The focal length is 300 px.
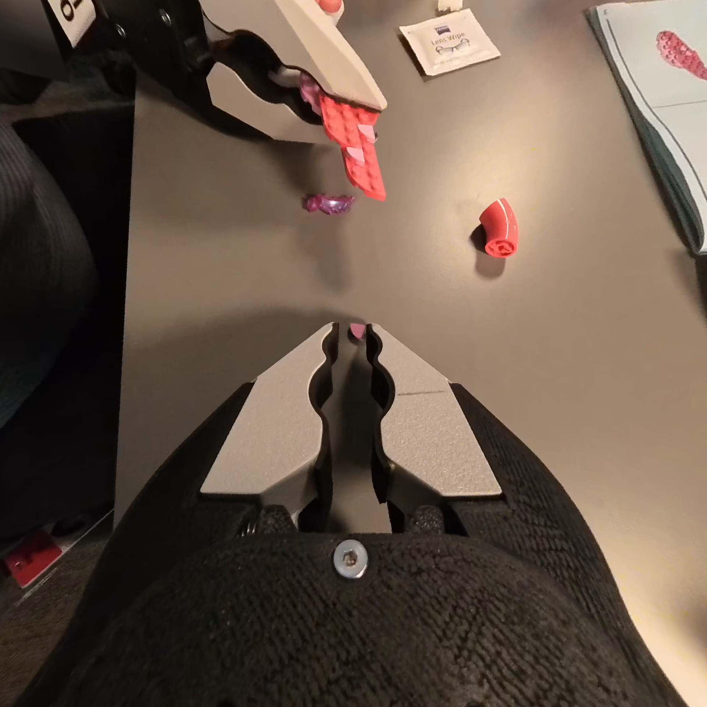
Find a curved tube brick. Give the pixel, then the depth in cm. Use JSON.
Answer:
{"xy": [499, 229], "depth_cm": 15.2}

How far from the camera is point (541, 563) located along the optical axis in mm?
53

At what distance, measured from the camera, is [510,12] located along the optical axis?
21.3 centimetres

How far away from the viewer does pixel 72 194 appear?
0.278m

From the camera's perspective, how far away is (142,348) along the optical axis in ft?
0.518

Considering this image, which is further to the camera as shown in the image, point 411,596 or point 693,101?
point 693,101

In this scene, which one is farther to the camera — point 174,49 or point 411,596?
point 174,49

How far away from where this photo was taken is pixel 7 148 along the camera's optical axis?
20.6 cm

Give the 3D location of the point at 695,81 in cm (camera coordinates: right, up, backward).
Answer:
(21.6, 17.2, -18.7)

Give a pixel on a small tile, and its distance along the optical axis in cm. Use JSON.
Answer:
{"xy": [356, 329], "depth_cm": 15.4}

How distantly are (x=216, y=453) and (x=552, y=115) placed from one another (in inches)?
10.40

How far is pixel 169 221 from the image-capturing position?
0.178 meters

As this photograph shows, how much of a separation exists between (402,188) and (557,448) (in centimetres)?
16.2

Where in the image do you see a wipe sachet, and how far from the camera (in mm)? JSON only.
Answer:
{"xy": [449, 42], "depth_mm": 204}

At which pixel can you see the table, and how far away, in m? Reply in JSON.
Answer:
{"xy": [535, 382], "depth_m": 0.146}

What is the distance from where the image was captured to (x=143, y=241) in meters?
0.175

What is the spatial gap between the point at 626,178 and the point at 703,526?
0.601ft

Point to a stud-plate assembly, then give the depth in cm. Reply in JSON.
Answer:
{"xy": [359, 153], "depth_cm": 13.6}

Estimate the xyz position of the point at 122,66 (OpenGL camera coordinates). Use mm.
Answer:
(-869, 1083, -1117)

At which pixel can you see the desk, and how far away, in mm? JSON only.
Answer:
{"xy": [497, 382], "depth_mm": 147}

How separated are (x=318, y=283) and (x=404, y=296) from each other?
0.156ft

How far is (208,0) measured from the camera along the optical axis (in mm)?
133

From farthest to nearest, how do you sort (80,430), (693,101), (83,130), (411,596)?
(83,130) → (80,430) → (693,101) → (411,596)
